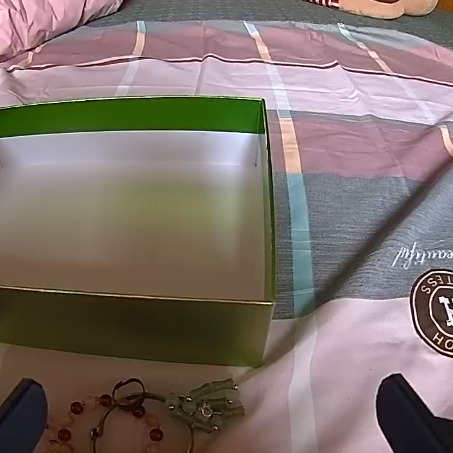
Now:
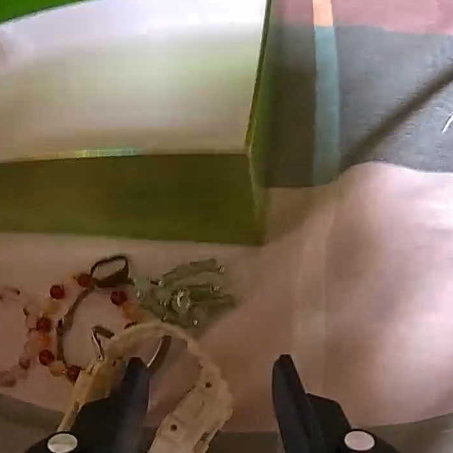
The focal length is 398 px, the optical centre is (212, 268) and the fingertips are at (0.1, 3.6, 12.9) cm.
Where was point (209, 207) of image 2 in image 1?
[221, 339]
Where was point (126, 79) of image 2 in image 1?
[127, 211]
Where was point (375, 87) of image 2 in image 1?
[338, 231]
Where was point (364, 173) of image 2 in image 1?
[335, 307]
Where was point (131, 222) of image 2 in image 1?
[147, 346]
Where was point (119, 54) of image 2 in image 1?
[117, 185]
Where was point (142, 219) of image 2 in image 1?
[158, 345]
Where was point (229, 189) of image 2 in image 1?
[240, 326]
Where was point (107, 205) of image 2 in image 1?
[125, 332]
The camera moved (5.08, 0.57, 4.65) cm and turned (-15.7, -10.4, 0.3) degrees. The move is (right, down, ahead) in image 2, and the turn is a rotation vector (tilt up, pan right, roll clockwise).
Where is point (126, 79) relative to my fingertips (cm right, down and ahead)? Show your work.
Same point in image 1: (127, 211)
Lens distortion: too large to triangulate
Depth ≈ 26.6 cm
Right of the camera ≈ -6.4 cm
Down from the camera ≈ -14.0 cm
Offset = (right, down, depth) - fingertips = (-6.4, -14.0, 26.6) - (0.1, 3.6, 12.9) = (-6.5, -17.6, 13.7) cm
Between the fingers? no
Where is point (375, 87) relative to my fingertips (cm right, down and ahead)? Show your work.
Same point in image 1: (338, 231)
Lens distortion: too large to triangulate
Depth ≈ 22.7 cm
Right of the camera ≈ 10.8 cm
Down from the camera ≈ -12.0 cm
Offset = (right, down, depth) - fingertips = (10.8, -12.0, 22.7) - (0.1, 3.6, 12.9) = (10.7, -15.6, 9.8) cm
Between the fingers? no
